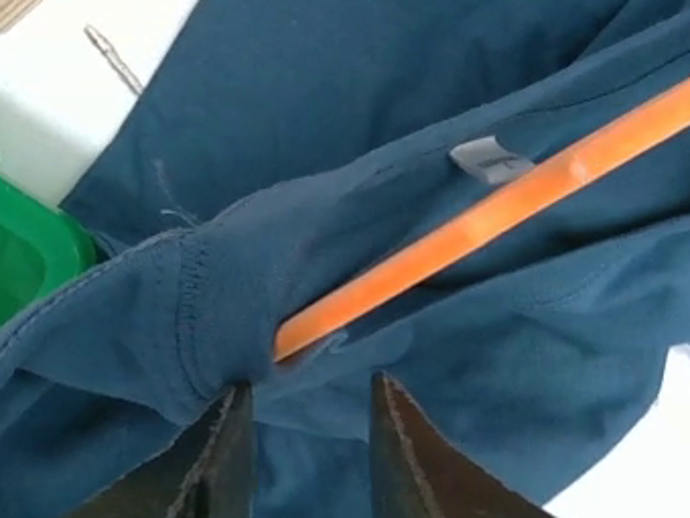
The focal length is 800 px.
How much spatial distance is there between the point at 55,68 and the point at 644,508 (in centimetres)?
26.3

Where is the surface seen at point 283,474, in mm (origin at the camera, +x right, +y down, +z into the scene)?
(-20, 70, 254)

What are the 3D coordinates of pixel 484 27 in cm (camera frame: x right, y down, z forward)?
(4.7, -7.8, 27.5)

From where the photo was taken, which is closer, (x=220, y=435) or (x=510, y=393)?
(x=220, y=435)

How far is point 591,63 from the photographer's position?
0.191m

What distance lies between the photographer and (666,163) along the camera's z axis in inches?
8.01

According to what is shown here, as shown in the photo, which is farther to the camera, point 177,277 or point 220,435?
point 177,277

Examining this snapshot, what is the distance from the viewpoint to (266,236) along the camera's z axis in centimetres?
16.6

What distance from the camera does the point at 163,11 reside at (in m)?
0.282

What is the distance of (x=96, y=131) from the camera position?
28.4cm

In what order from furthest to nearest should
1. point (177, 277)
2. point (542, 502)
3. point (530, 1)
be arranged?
point (530, 1) → point (542, 502) → point (177, 277)

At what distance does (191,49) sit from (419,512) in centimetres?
22.5

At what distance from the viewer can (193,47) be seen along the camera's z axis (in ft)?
0.916

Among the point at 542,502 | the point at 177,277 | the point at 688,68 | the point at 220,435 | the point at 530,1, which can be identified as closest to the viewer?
the point at 220,435

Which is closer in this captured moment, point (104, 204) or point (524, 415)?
point (524, 415)

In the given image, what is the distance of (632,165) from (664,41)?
0.032 metres

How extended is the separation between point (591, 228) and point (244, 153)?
124 millimetres

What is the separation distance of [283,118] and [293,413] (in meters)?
0.108

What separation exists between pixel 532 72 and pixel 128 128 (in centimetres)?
14.1

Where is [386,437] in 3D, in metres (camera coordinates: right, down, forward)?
(0.006, 0.027, 0.119)

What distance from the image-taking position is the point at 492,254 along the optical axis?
219mm

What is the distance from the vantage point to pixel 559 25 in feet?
0.900

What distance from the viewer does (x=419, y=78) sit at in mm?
276
